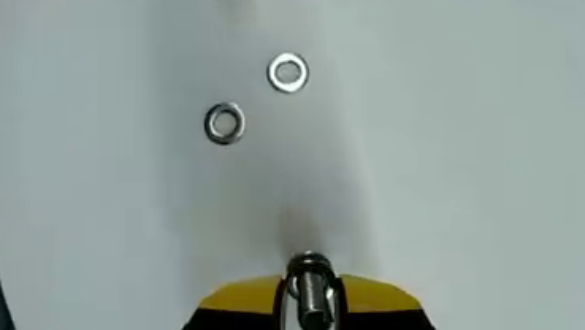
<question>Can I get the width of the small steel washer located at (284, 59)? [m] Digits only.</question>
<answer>0.019</answer>
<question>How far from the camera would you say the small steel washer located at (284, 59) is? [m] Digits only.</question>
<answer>0.158</answer>
